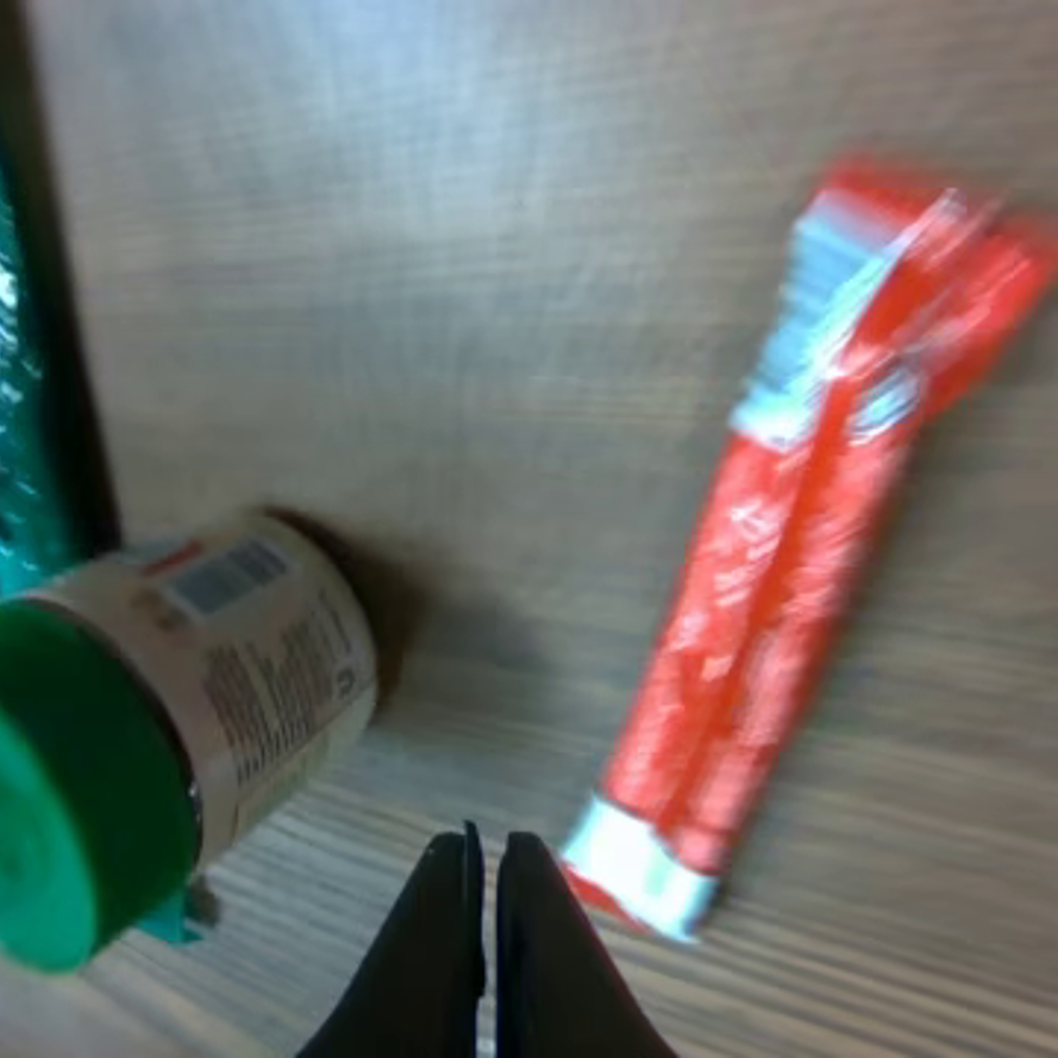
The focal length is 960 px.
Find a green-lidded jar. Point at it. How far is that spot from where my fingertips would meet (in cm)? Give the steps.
Where the fingertips would meet: pixel (485, 876), depth ≈ 9.5 cm
Green-lidded jar: pixel (107, 721), depth ≈ 15.8 cm
Forward = object depth - fingertip depth = 15.8 - 9.5 = 6.3 cm
Right of the fingertips ≈ -6.3 cm
Down from the fingertips ≈ -0.2 cm
Straight-line distance = √(forward² + right² + down²) = √(6.3² + (-6.3)² + (-0.2)²) = 8.9 cm
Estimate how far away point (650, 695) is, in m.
0.17
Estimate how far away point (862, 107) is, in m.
0.14
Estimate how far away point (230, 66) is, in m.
0.19
